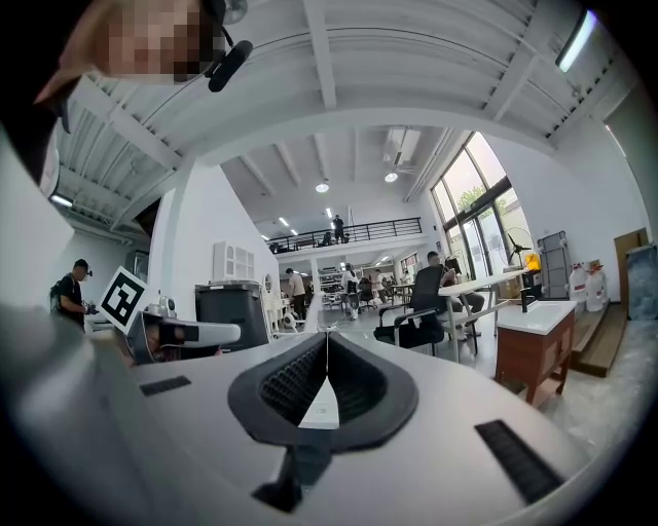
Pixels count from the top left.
How far from the camera would you say pixel (474,257) is? -> 12.6 feet
Estimate the distance between the camera and pixel (247,173). -> 17.2 feet
How far is pixel (267,272) from me, looking through this camera? -> 13.8 feet
Guess how far pixel (473,253) is from the lens. -> 12.7 feet
